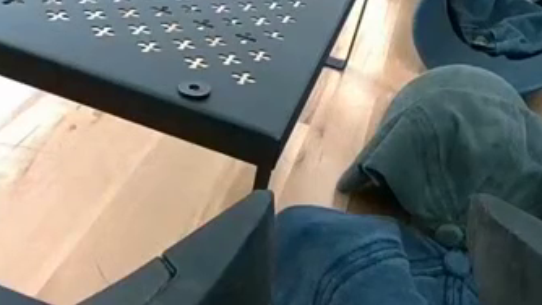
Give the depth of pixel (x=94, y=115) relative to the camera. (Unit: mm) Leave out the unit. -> 375
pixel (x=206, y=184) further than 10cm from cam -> Yes
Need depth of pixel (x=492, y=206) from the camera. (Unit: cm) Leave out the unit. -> 9.4
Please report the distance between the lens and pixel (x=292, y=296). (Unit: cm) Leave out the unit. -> 26.2
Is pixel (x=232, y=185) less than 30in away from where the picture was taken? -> Yes
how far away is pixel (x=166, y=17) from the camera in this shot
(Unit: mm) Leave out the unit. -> 187
